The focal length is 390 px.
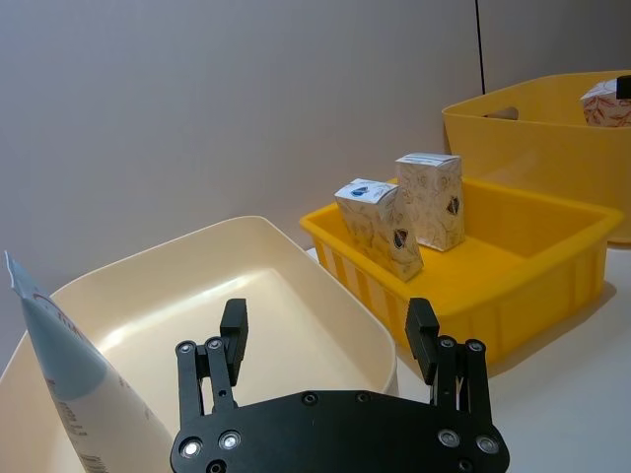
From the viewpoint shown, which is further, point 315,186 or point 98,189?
point 315,186

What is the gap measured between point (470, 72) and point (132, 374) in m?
0.575

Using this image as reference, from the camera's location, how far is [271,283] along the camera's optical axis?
18.09 inches

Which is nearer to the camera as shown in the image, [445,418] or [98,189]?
[445,418]

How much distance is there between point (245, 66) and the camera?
433 mm

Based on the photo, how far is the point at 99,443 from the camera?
198 mm

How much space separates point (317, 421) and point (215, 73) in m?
0.402

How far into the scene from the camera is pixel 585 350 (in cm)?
27.1

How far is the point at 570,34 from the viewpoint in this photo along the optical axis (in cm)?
60.0

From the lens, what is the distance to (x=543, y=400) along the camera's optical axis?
9.70 inches

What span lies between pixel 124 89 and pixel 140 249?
0.577 ft

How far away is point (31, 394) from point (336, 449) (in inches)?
12.32

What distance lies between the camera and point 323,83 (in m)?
0.474

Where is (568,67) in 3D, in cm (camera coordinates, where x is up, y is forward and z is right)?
(27.6, 62.0, 41.0)

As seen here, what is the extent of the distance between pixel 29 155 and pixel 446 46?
0.516 m

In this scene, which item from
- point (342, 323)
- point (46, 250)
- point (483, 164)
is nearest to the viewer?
point (342, 323)

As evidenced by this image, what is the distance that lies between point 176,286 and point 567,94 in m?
0.594

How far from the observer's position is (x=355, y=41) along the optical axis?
0.473m

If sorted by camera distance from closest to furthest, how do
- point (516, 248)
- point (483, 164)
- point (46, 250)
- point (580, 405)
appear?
point (580, 405) < point (516, 248) < point (46, 250) < point (483, 164)

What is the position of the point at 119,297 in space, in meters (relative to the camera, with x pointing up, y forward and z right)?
(-0.068, 0.445, -0.225)

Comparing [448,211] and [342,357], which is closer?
[342,357]

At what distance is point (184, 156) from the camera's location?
1.435 ft

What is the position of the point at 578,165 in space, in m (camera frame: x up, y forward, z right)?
(0.068, 0.357, 0.245)
